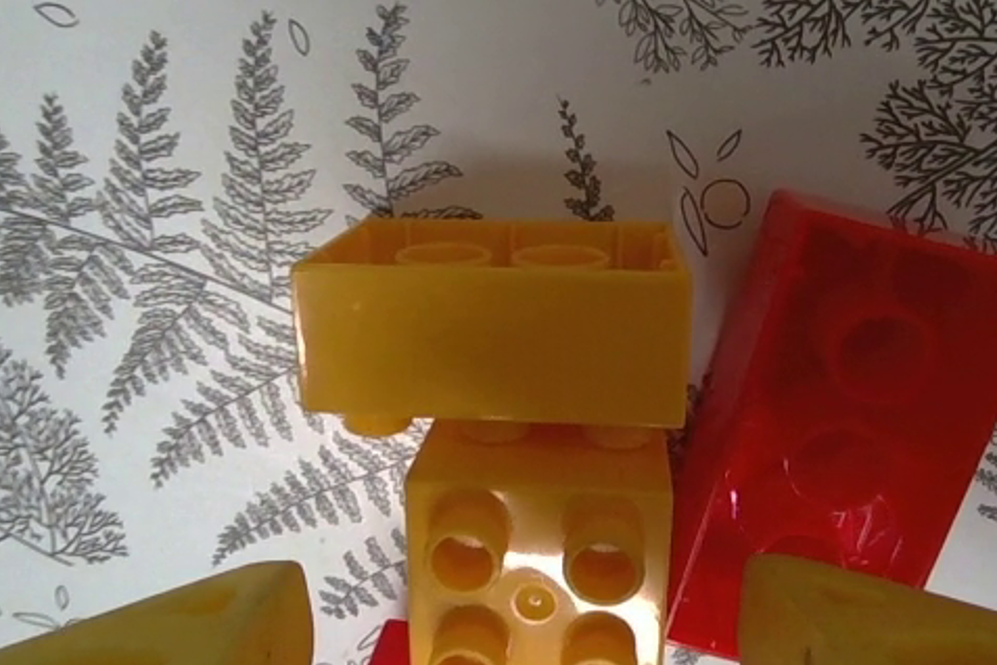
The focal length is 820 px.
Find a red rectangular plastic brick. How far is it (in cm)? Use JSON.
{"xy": [876, 337], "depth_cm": 10.2}
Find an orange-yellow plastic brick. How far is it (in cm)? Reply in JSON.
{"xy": [538, 534], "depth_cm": 9.5}
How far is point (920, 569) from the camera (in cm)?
10.7
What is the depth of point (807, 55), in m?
0.114
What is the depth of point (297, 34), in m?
0.122
